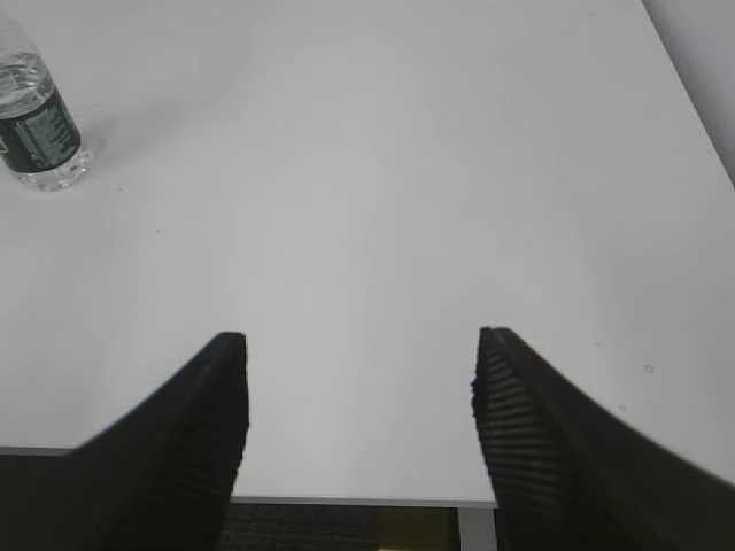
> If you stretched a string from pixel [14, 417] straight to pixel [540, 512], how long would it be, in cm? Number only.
35.3
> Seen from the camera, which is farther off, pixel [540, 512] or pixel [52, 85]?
pixel [52, 85]
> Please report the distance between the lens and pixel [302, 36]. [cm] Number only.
57.5
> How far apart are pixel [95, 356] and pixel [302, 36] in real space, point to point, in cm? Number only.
37.2
